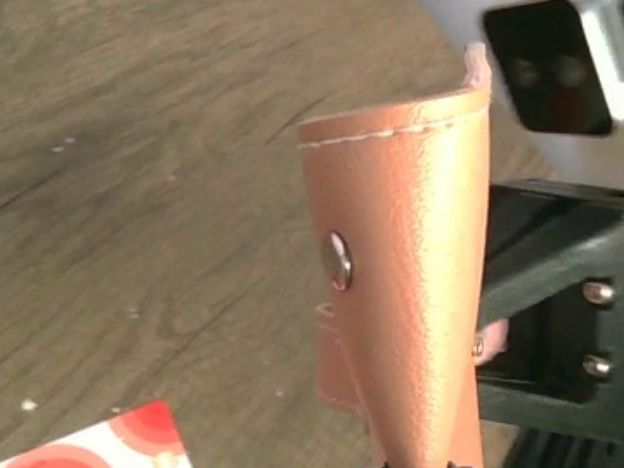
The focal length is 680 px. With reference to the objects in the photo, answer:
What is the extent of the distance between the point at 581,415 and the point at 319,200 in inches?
5.05

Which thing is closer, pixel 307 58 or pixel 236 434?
pixel 236 434

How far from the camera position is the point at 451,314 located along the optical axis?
76 millimetres

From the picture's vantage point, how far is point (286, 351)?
0.377 m

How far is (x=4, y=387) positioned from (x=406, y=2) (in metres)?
0.428

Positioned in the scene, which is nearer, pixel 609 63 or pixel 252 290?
pixel 609 63

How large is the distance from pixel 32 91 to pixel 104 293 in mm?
112

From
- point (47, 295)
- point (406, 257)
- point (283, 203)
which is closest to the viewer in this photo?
point (406, 257)

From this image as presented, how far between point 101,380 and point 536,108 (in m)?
0.230

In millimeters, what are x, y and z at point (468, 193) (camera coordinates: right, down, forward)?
(18, -5, 77)

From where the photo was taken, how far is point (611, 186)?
0.202 meters

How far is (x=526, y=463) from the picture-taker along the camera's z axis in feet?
1.395

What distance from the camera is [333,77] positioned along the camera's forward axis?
1.599 feet

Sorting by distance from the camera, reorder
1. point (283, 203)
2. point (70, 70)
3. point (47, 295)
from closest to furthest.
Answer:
point (47, 295) → point (70, 70) → point (283, 203)

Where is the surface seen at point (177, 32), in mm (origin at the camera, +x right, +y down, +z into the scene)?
(-79, -122, 432)

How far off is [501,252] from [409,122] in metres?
0.112

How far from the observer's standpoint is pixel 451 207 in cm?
7.5

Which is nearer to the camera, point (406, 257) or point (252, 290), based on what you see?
point (406, 257)

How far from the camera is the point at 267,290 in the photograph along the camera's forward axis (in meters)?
0.387

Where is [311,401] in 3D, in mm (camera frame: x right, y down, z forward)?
(0, 91, 371)

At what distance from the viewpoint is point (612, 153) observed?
197 millimetres

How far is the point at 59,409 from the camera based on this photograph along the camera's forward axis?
30.9 cm

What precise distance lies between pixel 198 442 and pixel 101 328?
7.1 centimetres
